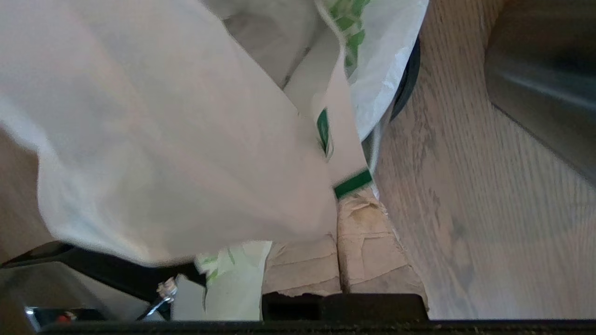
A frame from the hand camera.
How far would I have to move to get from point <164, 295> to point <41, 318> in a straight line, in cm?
30.5 cm or so.
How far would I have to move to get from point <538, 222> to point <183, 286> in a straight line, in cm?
57.6 cm or so.
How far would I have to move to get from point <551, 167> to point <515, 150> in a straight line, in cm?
5.7 cm or so.
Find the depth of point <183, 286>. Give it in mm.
Somewhere near 471 mm.
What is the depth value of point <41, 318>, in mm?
The camera is 556 mm from point <41, 318>.
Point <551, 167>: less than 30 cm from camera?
no
